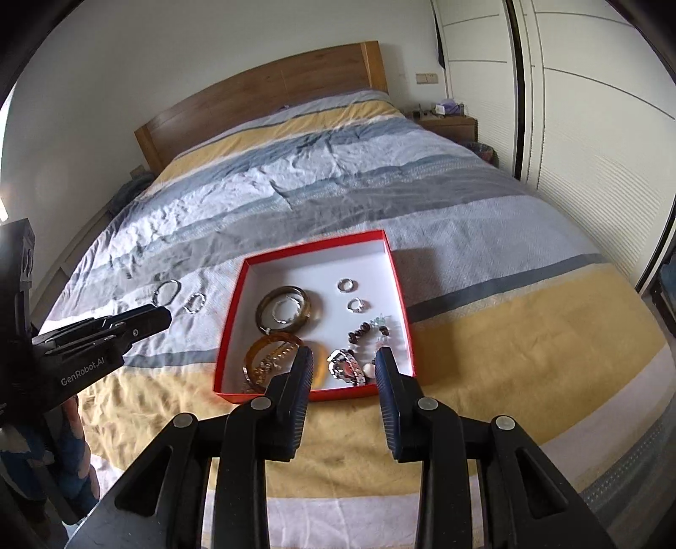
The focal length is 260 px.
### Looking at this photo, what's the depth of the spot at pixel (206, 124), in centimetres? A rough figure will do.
136

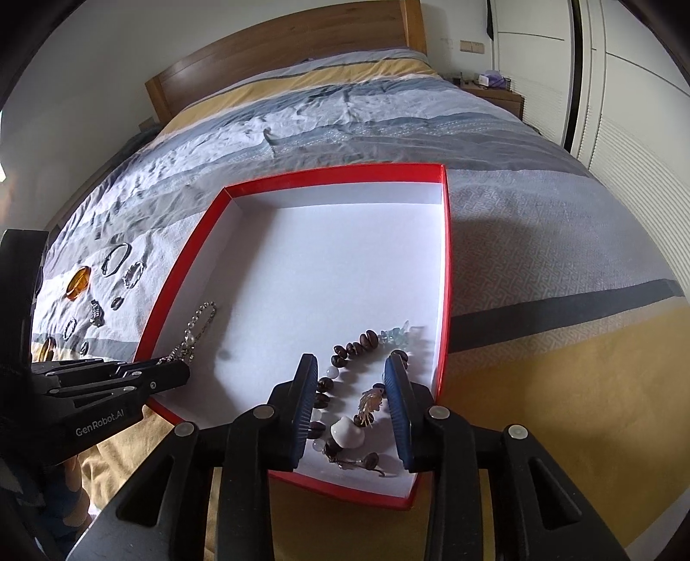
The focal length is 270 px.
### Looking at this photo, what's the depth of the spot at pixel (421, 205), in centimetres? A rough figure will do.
20

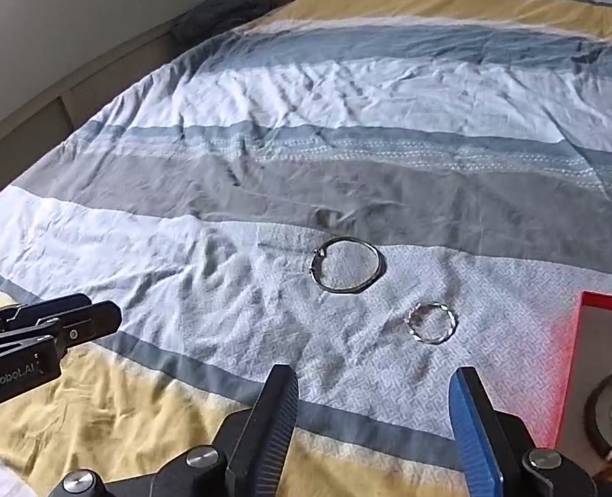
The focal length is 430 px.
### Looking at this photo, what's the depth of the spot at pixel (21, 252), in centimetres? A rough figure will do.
59

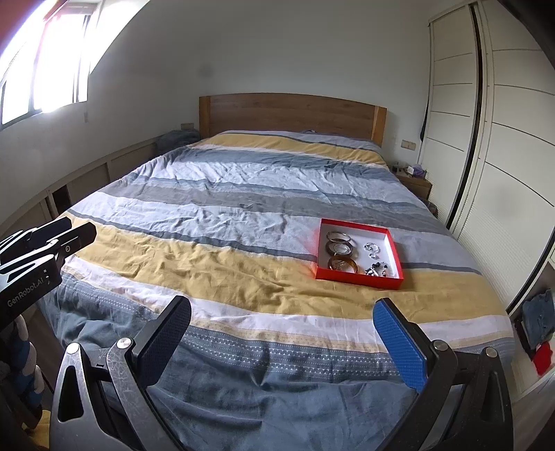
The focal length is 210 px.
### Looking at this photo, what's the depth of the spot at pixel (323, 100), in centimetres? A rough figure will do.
168

